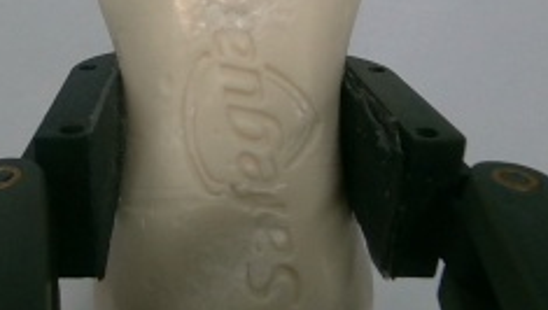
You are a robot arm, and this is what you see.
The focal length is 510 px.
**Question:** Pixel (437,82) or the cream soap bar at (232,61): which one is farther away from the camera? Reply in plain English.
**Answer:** The more distant is pixel (437,82).

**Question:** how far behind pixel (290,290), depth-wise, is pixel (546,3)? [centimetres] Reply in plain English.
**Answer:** 9.9 centimetres more distance.

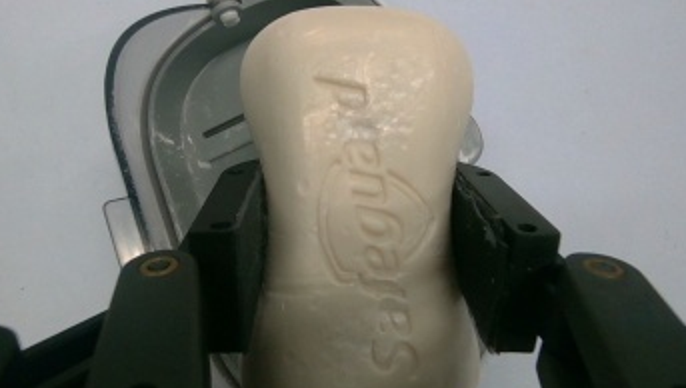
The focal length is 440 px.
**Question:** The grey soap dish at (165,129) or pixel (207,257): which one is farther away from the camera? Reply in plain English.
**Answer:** The more distant is the grey soap dish at (165,129).

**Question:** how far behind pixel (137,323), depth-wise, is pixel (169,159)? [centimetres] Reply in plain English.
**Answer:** 7.4 centimetres more distance.

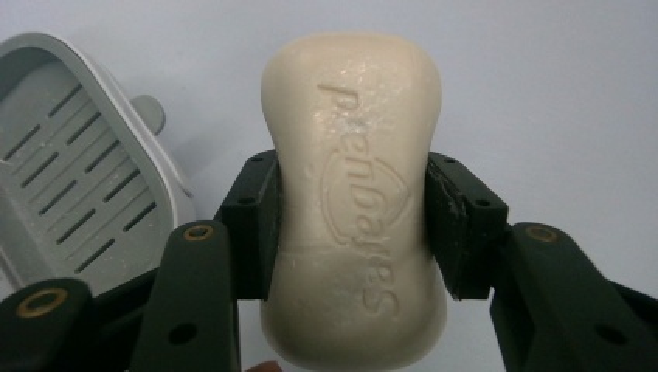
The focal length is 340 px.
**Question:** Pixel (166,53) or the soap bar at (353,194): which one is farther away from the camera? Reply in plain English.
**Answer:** The more distant is pixel (166,53).

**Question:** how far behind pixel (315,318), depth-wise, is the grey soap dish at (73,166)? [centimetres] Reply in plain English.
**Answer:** 7.3 centimetres more distance.

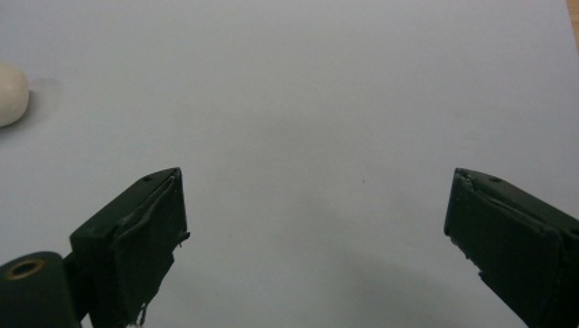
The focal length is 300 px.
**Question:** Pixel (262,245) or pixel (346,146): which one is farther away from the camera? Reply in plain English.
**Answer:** The more distant is pixel (346,146).

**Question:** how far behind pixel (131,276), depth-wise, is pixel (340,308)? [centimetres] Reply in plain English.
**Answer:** 6.6 centimetres more distance.

